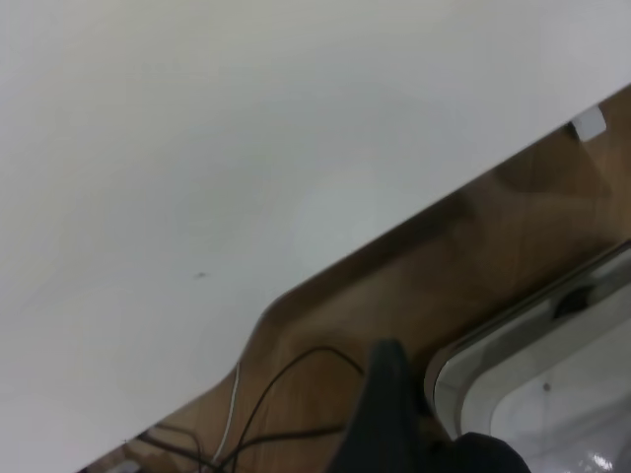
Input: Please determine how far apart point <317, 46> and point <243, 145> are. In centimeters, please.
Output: Around 7.5 centimeters
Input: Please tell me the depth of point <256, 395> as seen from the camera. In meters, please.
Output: Around 1.096 meters
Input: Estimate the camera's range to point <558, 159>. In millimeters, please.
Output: Around 1137 millimeters
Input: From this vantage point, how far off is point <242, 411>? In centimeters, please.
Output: Around 109.4 centimeters
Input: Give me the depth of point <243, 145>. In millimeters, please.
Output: Around 355 millimeters
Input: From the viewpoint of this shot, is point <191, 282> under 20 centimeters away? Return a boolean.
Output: False
